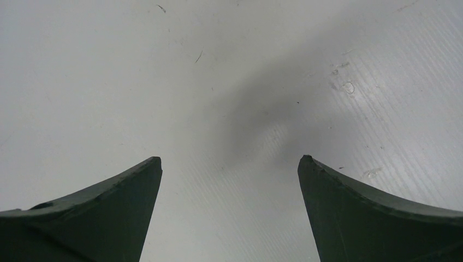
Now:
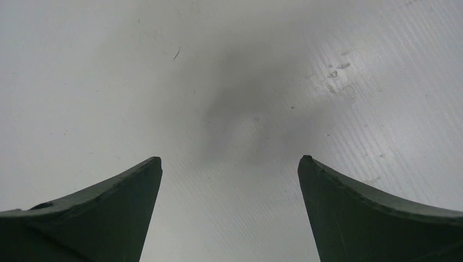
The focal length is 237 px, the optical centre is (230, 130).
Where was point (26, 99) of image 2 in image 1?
[73, 96]
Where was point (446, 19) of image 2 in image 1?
[435, 22]
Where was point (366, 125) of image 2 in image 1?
[366, 118]
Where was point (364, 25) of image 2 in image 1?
[361, 29]
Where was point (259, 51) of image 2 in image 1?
[268, 53]
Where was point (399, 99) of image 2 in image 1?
[396, 94]
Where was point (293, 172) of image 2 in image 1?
[299, 162]
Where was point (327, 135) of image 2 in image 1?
[330, 127]
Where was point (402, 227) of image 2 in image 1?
on the gripper
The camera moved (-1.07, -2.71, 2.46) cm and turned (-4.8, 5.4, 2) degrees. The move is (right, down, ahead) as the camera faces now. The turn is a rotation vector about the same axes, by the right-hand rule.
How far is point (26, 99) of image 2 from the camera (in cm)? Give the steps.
In image 1: (73, 96)
Lens distortion: small
With the camera's turn undone = (73, 96) rotated by (4.8, -5.4, -2) degrees = (34, 79)
Disparity in y = 79 - 99 = -20 px
Pixels from centre = 79 - 130 = -51 px
Depth = (focal length * move down - pixels from centre * move ahead) / disparity = (237 * (-2.71) - (-51) * 2.46) / (-20) = (-642.27 - (-125.46)) / (-20) = -516.81 / (-20) = 25.8 cm
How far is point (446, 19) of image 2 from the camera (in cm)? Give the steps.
In image 1: (435, 22)
Lens distortion: small
With the camera's turn undone = (435, 22) rotated by (4.8, -5.4, -2) degrees = (402, -1)
Disparity in x = 402 - 446 = -44 px
Pixels from centre = 402 - 230 = 172 px
Depth = (focal length * move right - pixels from centre * move ahead) / disparity = (237 * (-1.07) - 172 * 2.46) / (-44) = (-253.59 - 423.12) / (-44) = -676.71 / (-44) = 15.4 cm
